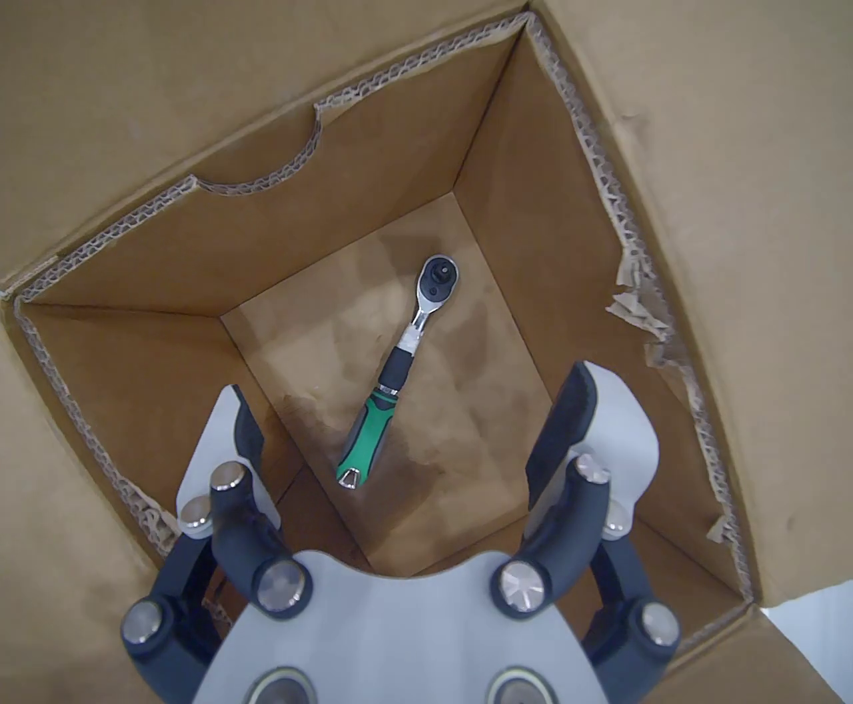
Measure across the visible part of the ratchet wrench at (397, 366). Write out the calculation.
Actual size ≈ 20.0 cm
Edges: (343, 487), (447, 257)
Apparent size = √((447 - 343)² + (487 - 257)²) = 252 px
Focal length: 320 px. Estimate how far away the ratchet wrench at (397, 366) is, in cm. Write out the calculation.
Depth = focal length × actual size / apparent size = 320 × 20.0 / 252 = 25.4 cm
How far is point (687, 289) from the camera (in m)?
0.116
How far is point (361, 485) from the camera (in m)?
0.263
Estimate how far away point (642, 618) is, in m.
0.061
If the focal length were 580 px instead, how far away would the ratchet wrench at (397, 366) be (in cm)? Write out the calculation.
Depth = focal length × actual size / apparent size = 580 × 20.0 / 252 = 46.0 cm
